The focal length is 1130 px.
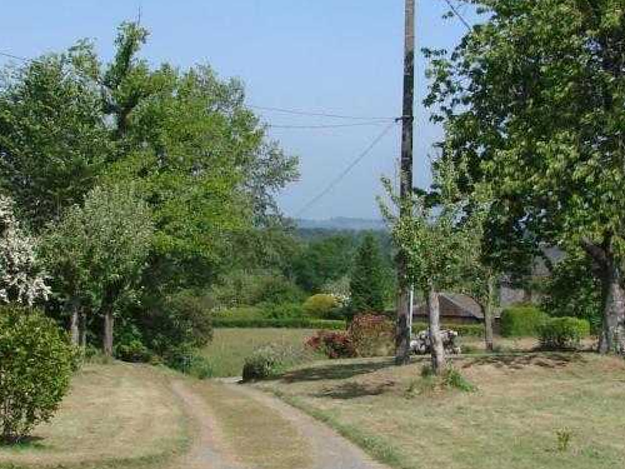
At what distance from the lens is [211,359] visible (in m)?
52.3

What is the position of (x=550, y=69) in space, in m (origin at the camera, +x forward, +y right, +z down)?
(28.13, 5.79, -4.04)

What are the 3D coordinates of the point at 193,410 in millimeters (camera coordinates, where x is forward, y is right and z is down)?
(24316, -2586, 3806)

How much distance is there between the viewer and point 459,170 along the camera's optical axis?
27.3 metres

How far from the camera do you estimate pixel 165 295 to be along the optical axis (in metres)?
44.4

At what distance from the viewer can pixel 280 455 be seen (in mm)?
16985

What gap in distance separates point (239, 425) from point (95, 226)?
13.6 meters

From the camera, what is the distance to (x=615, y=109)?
28906 millimetres

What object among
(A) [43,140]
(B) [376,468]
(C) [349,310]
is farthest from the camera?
(C) [349,310]

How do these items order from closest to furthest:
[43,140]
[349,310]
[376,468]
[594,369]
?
1. [376,468]
2. [594,369]
3. [43,140]
4. [349,310]

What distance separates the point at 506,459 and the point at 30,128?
26.2 metres

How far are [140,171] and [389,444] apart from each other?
26.5 metres

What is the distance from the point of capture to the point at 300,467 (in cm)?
1582

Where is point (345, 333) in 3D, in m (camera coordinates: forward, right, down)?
(43.10, 1.22, 3.74)

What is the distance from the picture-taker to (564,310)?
5596 cm

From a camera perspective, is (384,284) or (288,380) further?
(384,284)

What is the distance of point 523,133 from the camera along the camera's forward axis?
95.5 ft

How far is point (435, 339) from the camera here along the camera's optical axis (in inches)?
979

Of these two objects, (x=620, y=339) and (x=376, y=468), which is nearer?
(x=376, y=468)

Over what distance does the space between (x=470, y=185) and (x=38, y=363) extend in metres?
15.8

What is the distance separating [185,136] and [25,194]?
724cm

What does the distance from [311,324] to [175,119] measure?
33.7m

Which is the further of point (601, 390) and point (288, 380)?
point (288, 380)
